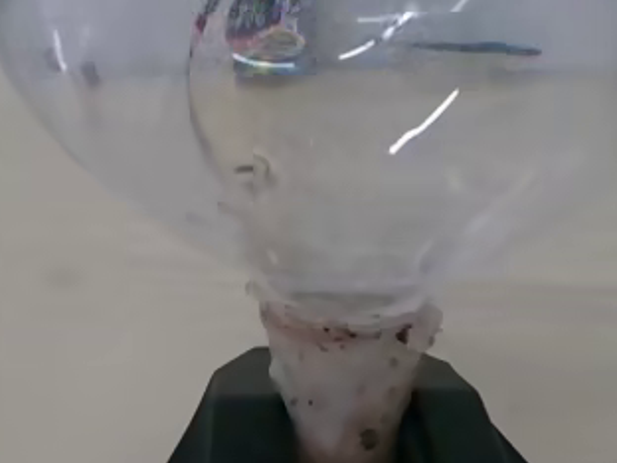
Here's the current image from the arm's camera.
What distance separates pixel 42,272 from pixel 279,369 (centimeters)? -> 14.2
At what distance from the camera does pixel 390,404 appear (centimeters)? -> 7.2
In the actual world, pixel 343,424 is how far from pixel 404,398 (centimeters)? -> 0.7
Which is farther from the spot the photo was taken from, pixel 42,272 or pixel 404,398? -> pixel 42,272
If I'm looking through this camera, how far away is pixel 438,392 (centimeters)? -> 7.7
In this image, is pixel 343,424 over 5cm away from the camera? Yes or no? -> yes
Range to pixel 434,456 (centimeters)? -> 6.9
